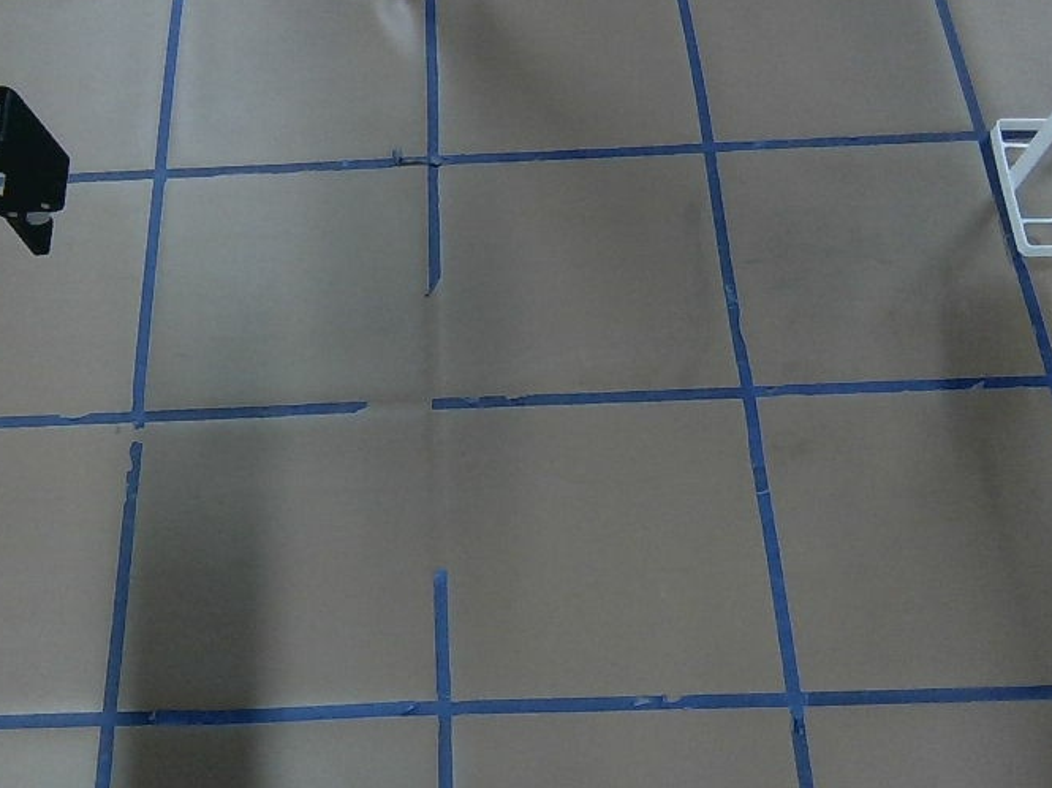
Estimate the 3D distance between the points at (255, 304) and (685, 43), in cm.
46.7
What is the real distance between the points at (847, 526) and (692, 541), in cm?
11.6
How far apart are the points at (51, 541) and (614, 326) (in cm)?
47.9
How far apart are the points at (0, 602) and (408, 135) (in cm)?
52.4
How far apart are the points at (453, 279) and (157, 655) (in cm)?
38.7
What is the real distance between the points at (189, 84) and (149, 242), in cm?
17.8
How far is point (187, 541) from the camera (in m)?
0.85
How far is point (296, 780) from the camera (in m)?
0.77
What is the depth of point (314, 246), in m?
0.95
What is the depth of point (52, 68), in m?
1.05
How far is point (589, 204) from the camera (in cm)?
95.1
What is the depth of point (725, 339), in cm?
89.6
